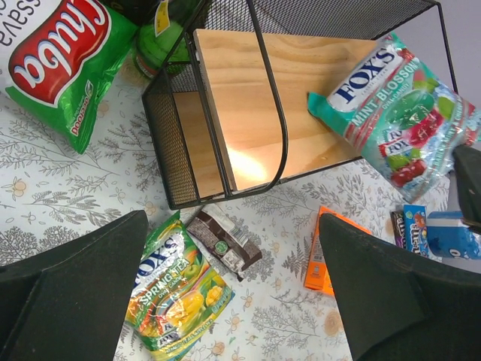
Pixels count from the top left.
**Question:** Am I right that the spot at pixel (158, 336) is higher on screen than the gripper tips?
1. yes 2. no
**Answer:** 2

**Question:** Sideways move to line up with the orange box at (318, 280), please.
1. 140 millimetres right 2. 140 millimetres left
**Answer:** 1

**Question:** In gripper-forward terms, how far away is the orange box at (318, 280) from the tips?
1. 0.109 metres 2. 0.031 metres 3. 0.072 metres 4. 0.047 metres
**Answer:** 1

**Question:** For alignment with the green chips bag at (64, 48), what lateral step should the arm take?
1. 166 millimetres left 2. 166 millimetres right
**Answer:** 1

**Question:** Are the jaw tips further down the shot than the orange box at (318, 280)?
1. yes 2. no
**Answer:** 2

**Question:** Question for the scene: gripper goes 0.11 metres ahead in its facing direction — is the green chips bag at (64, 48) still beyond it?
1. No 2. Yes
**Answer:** 2

